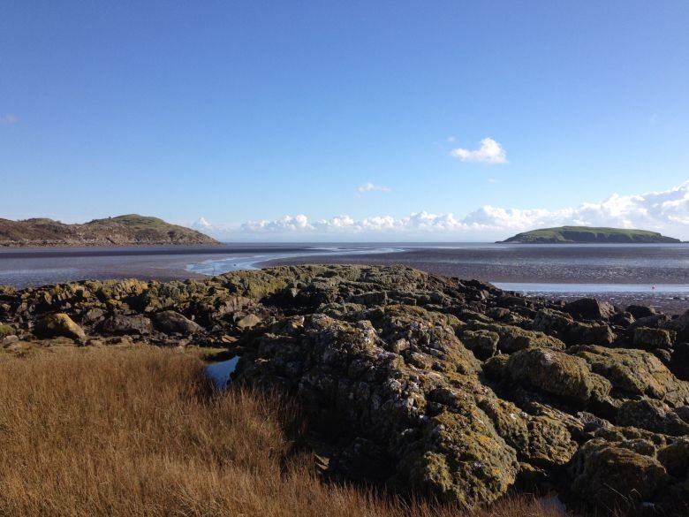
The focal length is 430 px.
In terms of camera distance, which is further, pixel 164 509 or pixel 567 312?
pixel 567 312

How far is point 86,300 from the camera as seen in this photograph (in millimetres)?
26266

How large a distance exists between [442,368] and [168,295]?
23.1 metres

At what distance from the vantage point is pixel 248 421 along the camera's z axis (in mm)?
7145

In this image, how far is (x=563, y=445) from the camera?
678 centimetres

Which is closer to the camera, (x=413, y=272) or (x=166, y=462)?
(x=166, y=462)

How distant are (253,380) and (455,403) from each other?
167 inches

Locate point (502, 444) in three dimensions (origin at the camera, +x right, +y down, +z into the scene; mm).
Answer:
(2241, 2649, 6156)

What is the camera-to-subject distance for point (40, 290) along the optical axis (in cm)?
2952

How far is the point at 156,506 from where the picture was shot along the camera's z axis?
492 cm

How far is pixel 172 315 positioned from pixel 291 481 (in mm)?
17719

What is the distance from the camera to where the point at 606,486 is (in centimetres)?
532

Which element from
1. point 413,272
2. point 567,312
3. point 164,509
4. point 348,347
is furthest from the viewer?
point 413,272

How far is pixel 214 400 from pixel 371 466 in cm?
347

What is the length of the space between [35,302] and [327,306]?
21361mm

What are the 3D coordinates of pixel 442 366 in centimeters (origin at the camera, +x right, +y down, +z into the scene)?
(190, 210, 844)

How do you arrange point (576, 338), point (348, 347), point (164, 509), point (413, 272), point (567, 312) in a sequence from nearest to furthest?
point (164, 509), point (348, 347), point (576, 338), point (567, 312), point (413, 272)

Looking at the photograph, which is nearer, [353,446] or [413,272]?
[353,446]

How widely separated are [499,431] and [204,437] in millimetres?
4523

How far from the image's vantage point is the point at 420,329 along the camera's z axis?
9719 mm

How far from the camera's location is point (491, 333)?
11273 millimetres

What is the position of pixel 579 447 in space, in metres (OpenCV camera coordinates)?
(3.45, 2.77, 6.34)

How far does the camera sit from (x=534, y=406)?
770 cm
